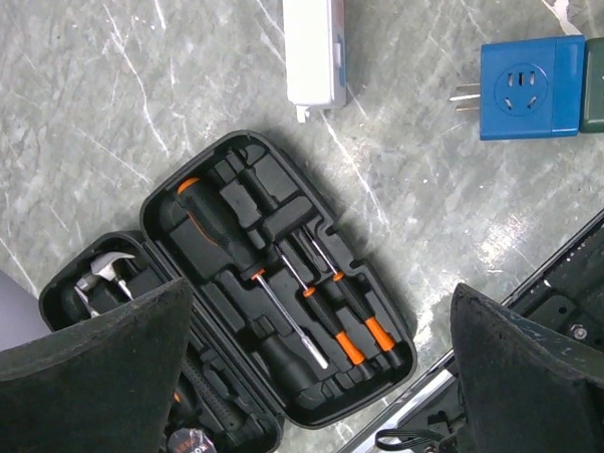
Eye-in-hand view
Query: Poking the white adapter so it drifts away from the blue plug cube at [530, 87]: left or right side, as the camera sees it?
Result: right
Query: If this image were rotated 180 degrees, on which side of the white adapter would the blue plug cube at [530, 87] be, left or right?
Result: left
